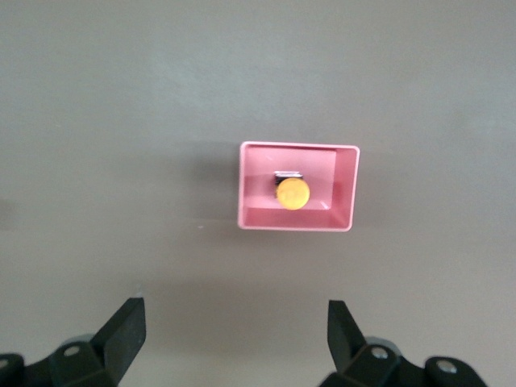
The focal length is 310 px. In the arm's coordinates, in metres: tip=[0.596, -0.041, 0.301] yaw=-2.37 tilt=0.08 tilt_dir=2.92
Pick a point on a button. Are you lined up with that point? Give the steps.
Button: at (291, 193)
Going straight down, the gripper lands at: (241, 209)
Offset right in the image ≈ 0.061 m
Offset up in the image ≈ 0.021 m
Image right, in the arm's axes = (cos(yaw), sin(yaw)) = (cos(-2.37), sin(-2.37)) = (-0.717, -0.697)
Image up, in the arm's axes = (-sin(yaw), cos(yaw)) = (0.697, -0.717)
Move = offset right × image right + offset up × image up = 0.061 × (-0.717, -0.697) + 0.021 × (0.697, -0.717) = (-0.029, -0.058) m
New position = tip + move = (0.596, -0.041) + (-0.029, -0.058) = (0.567, -0.099) m
Distance to move = √((-0.029)² + (-0.058)²) = 0.065 m
Lined up (within 0.02 m)? 0.065 ≥ 0.02, so no
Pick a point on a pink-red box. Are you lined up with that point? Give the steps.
Pink-red box: at (259, 191)
Going straight down, the gripper lands at: (241, 209)
Offset right in the image ≈ 0.026 m
Offset up in the image ≈ 0.010 m
Image right, in the arm's axes = (cos(yaw), sin(yaw)) = (cos(-2.37), sin(-2.37)) = (-0.717, -0.697)
Image up, in the arm's axes = (-sin(yaw), cos(yaw)) = (0.697, -0.717)
Move = offset right × image right + offset up × image up = 0.026 × (-0.717, -0.697) + 0.010 × (0.697, -0.717) = (-0.012, -0.025) m
New position = tip + move = (0.596, -0.041) + (-0.012, -0.025) = (0.584, -0.066) m
Distance to move = √((-0.012)² + (-0.025)²) = 0.028 m
Lined up (within 0.02 m)? 0.028 ≥ 0.02, so no
